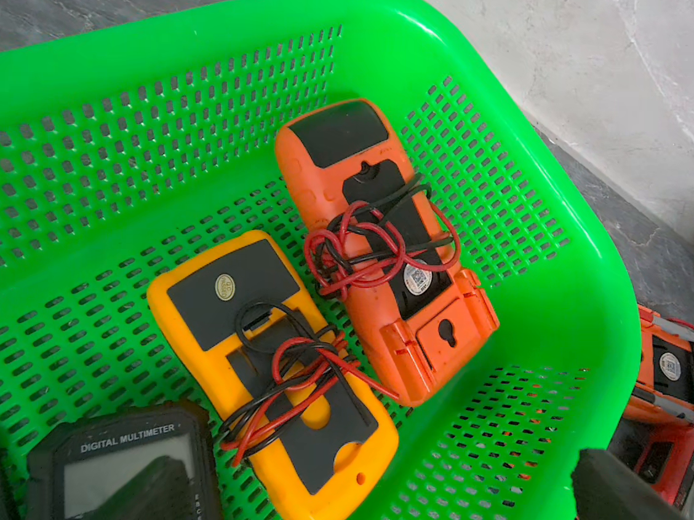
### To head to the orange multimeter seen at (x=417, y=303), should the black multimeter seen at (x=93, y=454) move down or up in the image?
up

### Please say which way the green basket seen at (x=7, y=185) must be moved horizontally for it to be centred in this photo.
right

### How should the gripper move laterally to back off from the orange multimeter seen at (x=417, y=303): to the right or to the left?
left

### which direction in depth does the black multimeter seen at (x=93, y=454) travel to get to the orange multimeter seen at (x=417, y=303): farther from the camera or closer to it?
farther

